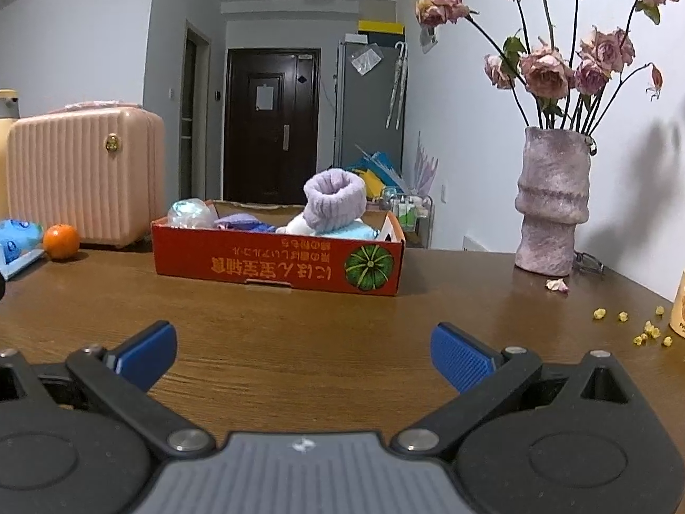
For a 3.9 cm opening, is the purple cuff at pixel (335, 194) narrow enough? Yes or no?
no
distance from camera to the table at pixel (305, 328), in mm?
Roughly 390 mm.
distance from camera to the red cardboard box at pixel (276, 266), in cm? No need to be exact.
Roughly 49 cm from the viewpoint.
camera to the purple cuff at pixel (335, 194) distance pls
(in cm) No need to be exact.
That's 48 cm.
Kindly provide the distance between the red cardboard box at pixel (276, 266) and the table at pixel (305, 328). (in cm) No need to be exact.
Approximately 12 cm.
